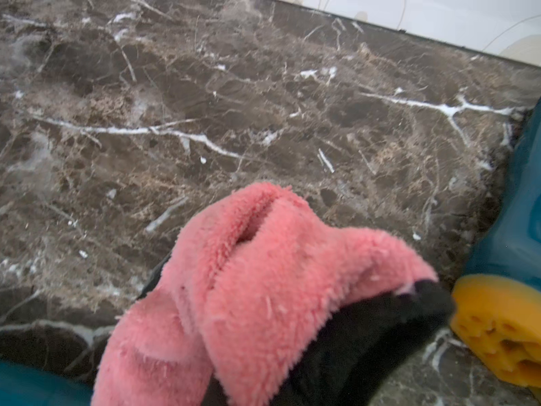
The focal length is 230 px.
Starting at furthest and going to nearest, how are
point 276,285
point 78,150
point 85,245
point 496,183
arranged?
point 496,183
point 78,150
point 85,245
point 276,285

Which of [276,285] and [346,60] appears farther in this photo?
[346,60]

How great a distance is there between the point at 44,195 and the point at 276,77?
24.5 centimetres

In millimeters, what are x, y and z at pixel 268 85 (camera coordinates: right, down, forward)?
(-3, -118, 245)

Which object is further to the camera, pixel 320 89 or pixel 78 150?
pixel 320 89

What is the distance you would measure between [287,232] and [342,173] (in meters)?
0.165

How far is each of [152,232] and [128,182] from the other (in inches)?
1.94

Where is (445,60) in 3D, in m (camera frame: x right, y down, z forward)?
(0.212, -0.164, 0.300)

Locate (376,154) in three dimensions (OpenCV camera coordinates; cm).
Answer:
(10.6, -4.6, 24.2)

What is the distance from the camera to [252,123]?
228 mm

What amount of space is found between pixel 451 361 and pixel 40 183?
14.43 inches

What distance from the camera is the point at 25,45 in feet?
0.691

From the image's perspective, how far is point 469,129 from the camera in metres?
0.271

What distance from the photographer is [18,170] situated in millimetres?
176

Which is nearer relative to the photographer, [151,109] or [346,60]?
[151,109]

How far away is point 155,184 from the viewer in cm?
19.3

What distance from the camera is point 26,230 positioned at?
0.539ft

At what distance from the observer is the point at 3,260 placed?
0.156 metres

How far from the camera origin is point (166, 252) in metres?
0.179

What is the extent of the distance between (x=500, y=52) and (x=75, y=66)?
1.736 feet

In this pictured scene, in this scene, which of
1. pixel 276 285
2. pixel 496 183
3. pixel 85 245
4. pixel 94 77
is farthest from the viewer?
pixel 496 183

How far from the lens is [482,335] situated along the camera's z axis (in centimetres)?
18.2

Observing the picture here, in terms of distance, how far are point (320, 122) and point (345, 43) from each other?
11.6 cm
